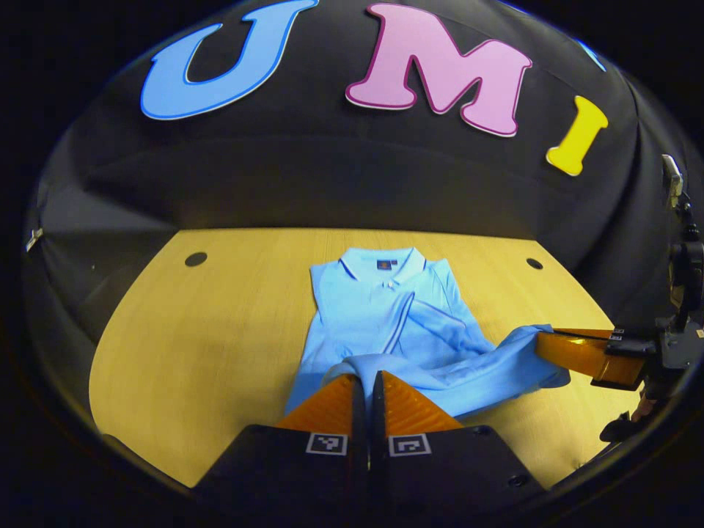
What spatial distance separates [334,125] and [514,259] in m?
0.519

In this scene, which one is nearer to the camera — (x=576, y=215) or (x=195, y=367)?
(x=195, y=367)

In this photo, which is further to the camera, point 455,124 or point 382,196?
point 382,196

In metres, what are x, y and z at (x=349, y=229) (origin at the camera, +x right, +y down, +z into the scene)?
(-0.007, -0.090, 0.539)

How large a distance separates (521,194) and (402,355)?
1.688 ft

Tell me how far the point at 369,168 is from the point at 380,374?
39.0 centimetres

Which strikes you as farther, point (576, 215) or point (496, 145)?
point (576, 215)

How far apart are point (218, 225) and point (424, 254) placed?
473 millimetres

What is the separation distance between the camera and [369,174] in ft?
1.360

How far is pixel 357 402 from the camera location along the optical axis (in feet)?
0.315

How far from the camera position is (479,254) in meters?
0.492

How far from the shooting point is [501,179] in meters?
0.422

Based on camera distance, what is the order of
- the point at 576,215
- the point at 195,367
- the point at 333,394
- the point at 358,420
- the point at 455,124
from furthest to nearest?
the point at 576,215 > the point at 455,124 > the point at 195,367 > the point at 333,394 > the point at 358,420

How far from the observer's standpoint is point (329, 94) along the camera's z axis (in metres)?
0.280

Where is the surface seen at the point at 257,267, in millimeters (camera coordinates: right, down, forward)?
(-174, 6, 414)

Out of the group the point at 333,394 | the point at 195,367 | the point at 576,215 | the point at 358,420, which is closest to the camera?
the point at 358,420

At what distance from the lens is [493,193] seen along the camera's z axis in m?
0.455

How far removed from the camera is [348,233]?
52.9 cm

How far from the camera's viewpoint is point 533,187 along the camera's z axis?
433 millimetres

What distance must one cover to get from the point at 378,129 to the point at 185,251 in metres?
0.481

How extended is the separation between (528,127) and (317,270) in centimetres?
55.2

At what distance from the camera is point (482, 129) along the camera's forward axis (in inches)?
12.98

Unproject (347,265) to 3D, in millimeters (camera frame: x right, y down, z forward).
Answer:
(-9, 4, 416)
